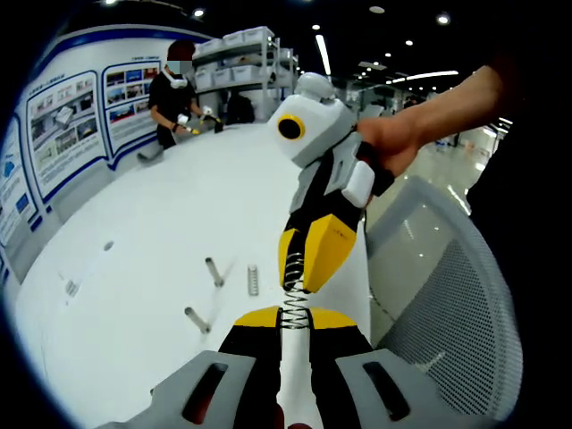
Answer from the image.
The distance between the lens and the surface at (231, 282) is 281 millimetres.
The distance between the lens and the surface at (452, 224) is 193 millimetres.
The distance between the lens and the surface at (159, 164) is 797 millimetres.
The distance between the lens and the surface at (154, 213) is 438 millimetres.
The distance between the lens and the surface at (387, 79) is 4374 millimetres.
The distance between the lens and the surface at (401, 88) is 4402 millimetres.
